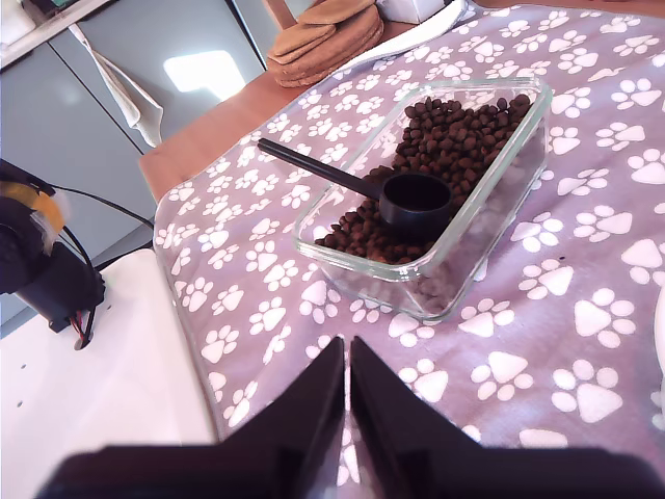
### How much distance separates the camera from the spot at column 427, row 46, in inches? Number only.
22.9

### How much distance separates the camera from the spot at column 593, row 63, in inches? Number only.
16.4

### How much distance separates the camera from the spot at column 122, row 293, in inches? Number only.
18.9

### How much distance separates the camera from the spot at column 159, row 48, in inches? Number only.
70.8

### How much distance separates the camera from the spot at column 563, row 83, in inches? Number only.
16.3

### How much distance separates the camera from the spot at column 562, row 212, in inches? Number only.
12.5

